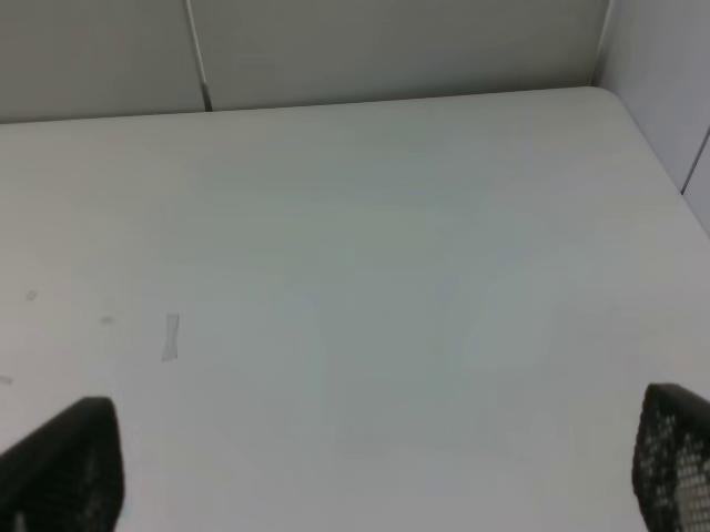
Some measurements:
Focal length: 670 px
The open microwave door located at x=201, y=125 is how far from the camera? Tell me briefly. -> I don't see the open microwave door anywhere in the frame.
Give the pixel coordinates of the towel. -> I can't find the towel in this picture.
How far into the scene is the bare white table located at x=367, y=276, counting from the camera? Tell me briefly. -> 51.3 centimetres from the camera.
